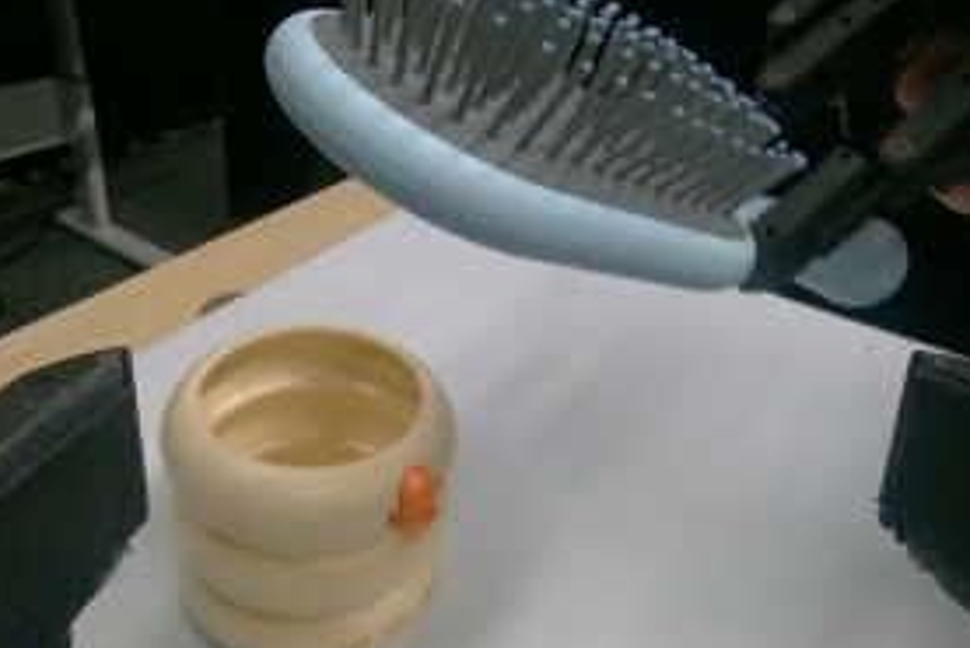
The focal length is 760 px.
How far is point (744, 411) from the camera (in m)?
0.444
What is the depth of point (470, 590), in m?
0.322
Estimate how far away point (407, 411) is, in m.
0.288
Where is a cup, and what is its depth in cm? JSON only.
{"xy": [306, 422], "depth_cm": 31.5}
